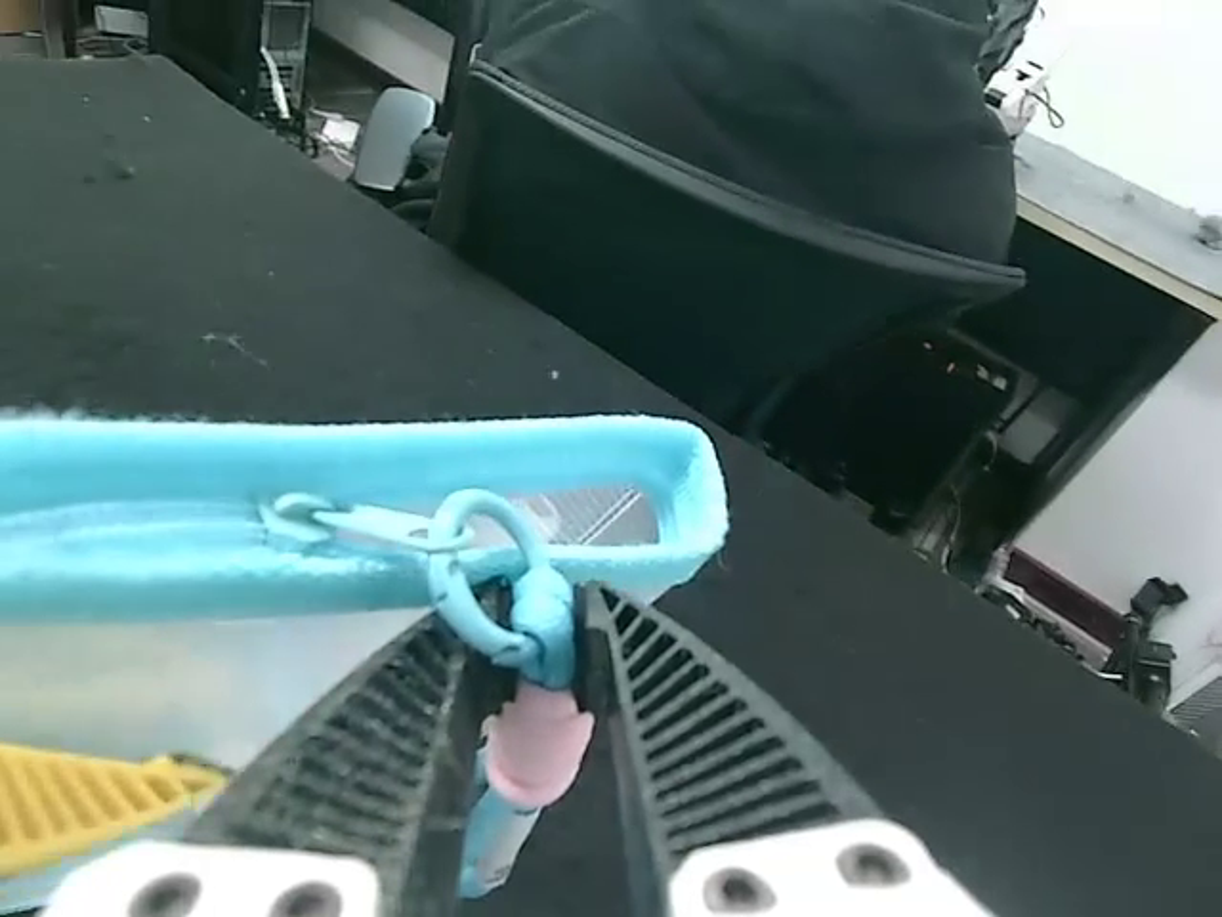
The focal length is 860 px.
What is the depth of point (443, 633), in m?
0.115
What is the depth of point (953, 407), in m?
1.300
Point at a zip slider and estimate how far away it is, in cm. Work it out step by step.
Position in the image: (302, 516)
Opposite edges: (259, 510), (470, 546)
Size in pixels = sqrt((470 - 259)^2 + (546 - 510)^2) = 214 px
Actual size: about 3.1 cm
Depth = focal length * actual size / size in pixels = 860 * 3.1 / 214 = 12.5 cm
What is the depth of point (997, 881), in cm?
33.9
